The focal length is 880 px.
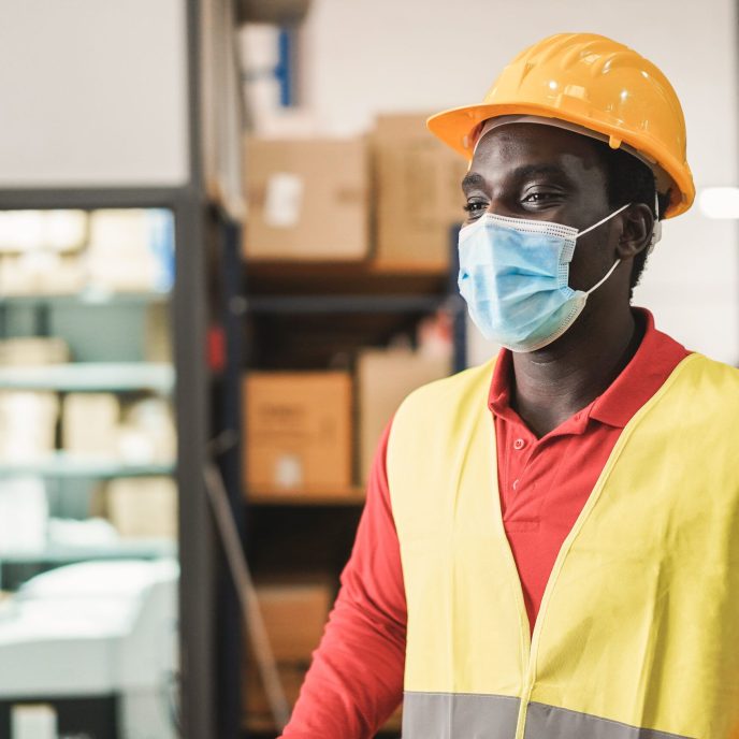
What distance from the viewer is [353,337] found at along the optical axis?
4.81 m

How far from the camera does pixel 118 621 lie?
3287 millimetres

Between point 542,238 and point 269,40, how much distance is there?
19.1ft

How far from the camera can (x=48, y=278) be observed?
3.38 metres

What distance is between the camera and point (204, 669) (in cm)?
289

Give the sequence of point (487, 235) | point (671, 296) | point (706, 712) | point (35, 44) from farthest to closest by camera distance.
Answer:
point (671, 296) > point (35, 44) > point (487, 235) > point (706, 712)

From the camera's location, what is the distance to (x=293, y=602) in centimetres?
359

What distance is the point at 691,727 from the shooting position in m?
1.02

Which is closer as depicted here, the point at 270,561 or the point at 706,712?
the point at 706,712

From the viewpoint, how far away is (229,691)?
3.45m

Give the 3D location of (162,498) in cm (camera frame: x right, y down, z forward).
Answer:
(-82, 51, 350)

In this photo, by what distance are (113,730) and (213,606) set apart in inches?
22.6

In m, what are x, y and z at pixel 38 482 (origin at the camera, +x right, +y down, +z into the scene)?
(-1.30, 0.44, 3.44)

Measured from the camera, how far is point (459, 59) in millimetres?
5945

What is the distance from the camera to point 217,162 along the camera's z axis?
3.45 metres

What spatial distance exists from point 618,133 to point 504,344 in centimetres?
31

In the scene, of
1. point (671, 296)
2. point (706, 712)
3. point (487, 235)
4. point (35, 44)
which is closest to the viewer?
point (706, 712)

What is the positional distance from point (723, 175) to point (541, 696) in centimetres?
549

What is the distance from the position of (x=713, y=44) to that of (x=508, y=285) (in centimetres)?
552

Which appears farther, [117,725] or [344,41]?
[344,41]

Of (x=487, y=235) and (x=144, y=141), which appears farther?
(x=144, y=141)

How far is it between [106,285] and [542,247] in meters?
2.54

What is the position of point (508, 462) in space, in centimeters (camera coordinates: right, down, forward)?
(19, 13, 121)
